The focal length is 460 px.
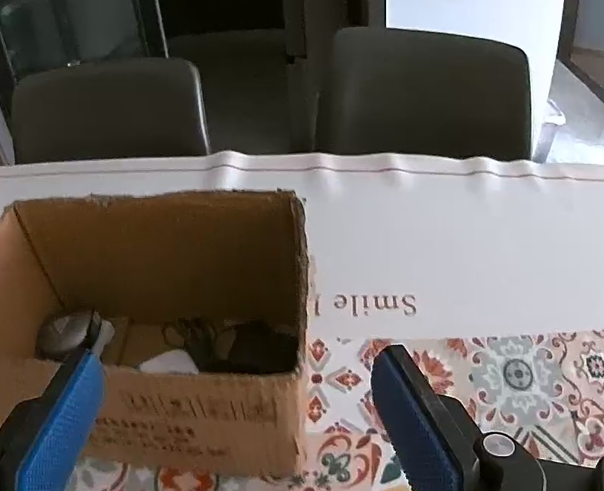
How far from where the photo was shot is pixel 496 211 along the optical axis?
52.9 cm

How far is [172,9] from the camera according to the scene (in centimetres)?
289.4

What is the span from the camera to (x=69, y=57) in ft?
4.697

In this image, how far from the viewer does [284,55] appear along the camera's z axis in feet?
9.037

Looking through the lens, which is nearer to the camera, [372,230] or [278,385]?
[278,385]

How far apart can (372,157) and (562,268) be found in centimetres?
28.9

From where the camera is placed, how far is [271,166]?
0.603 meters

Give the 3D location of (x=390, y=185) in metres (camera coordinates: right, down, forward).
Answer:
(0.114, -0.075, 0.569)

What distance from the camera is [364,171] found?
23.28 inches

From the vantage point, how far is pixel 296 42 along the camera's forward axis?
154.5 cm

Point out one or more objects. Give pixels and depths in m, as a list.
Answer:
- cardboard box (199,414): 0.226 m
- tabletop (488,243): 0.488 m

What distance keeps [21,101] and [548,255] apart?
0.827m

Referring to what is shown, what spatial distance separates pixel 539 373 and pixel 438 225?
20.9 centimetres

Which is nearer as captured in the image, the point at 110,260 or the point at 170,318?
the point at 110,260

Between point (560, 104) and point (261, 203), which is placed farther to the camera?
point (560, 104)

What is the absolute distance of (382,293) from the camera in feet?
1.450

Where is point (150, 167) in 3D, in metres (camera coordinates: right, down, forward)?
(-0.212, -0.111, 0.615)

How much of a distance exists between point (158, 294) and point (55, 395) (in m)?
0.300
